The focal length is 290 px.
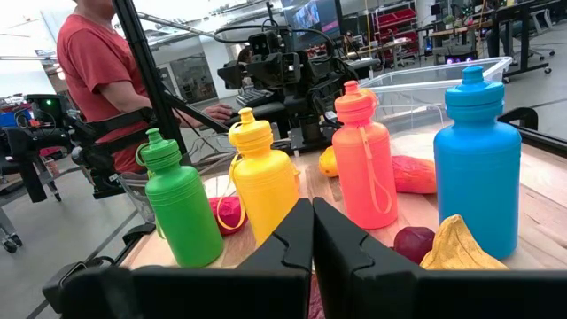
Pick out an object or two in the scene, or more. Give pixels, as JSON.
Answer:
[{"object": "table", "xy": [297, 183]}]

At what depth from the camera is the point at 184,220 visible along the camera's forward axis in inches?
14.81

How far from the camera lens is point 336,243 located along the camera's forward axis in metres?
0.070

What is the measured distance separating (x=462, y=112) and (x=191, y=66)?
18.635 feet

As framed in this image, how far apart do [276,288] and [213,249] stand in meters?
0.405

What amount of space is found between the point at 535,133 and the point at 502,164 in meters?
0.372

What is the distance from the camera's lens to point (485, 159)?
0.849 feet

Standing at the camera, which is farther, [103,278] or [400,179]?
[400,179]

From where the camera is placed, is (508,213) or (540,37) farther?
(540,37)

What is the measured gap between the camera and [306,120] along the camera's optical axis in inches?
29.56

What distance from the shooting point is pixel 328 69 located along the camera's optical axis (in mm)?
778

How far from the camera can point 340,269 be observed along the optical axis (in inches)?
2.64

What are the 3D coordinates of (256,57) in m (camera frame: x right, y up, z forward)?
(-0.057, 0.213, 0.587)

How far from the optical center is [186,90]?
5424mm

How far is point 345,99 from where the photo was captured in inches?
14.05

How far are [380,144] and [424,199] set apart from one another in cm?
14.3

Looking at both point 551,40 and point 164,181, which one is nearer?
point 164,181

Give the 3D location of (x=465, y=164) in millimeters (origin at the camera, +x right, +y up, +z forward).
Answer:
(170, -3, 269)
